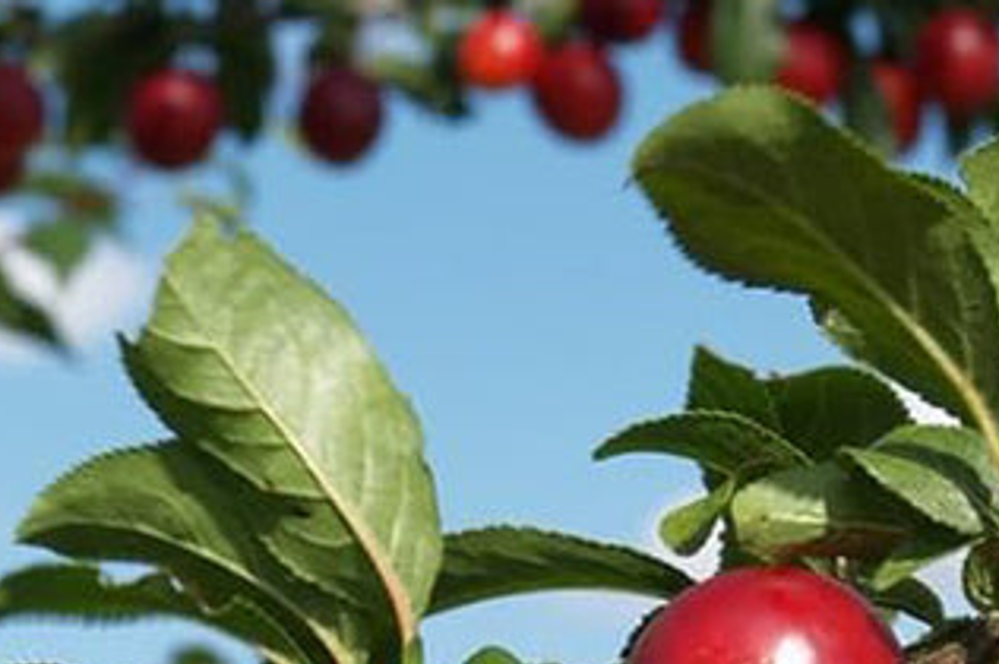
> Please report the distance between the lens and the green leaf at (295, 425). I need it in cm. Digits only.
43
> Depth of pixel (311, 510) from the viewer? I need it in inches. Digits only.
17
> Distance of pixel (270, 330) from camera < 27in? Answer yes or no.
Yes.
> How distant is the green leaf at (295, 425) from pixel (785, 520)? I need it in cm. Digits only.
5
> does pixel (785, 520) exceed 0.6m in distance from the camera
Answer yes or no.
No.
